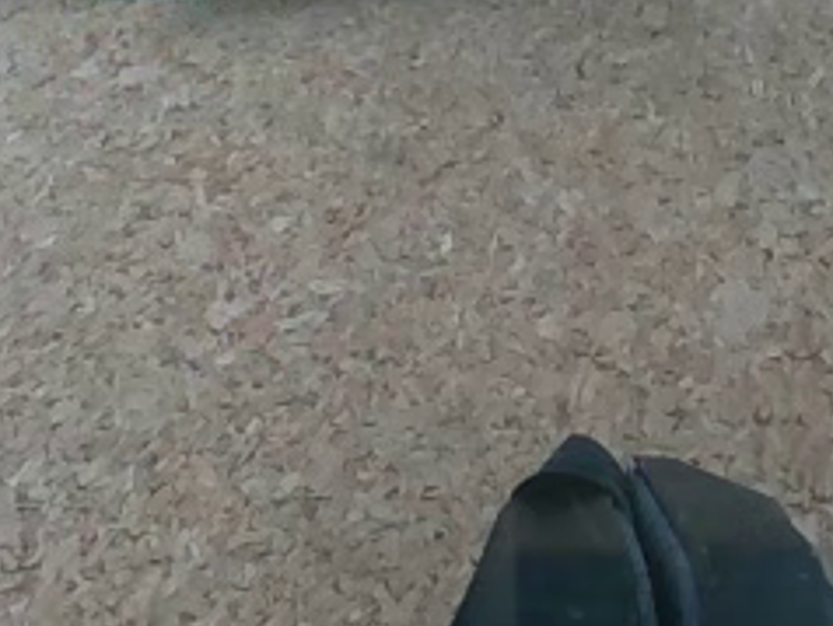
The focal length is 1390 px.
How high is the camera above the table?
~9cm
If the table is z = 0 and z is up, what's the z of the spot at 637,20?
~0cm
